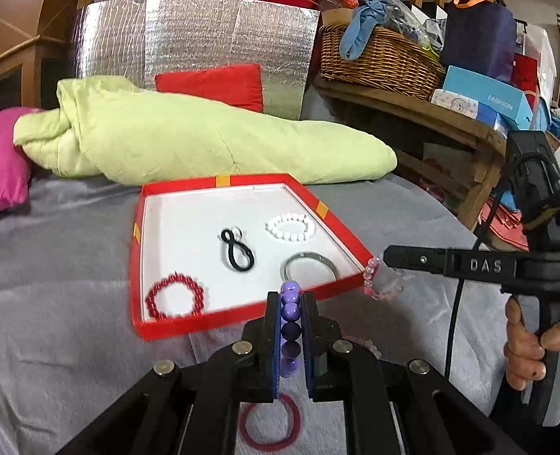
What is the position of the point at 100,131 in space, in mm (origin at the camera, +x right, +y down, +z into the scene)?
(-299, -162, 316)

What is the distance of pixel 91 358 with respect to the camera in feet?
0.51

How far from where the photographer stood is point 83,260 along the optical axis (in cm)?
25.2

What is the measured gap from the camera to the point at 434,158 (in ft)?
2.68

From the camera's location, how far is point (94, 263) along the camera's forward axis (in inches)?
9.95

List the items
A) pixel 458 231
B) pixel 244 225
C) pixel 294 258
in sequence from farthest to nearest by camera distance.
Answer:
pixel 458 231 > pixel 244 225 > pixel 294 258

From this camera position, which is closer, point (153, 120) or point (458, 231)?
point (153, 120)

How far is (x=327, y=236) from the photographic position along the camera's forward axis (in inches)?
13.96

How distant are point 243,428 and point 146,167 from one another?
39.9cm

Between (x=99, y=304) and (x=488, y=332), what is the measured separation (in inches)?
19.13

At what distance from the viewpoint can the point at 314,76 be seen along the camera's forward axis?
981 mm

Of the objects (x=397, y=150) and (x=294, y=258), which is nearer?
(x=294, y=258)

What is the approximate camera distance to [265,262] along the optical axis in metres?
0.29

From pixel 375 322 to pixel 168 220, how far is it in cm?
30.2

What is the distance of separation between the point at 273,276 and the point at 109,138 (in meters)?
0.34

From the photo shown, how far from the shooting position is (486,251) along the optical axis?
0.342 feet

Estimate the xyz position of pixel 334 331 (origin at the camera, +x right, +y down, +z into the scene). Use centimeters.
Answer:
(2.0, 3.9, 8.6)
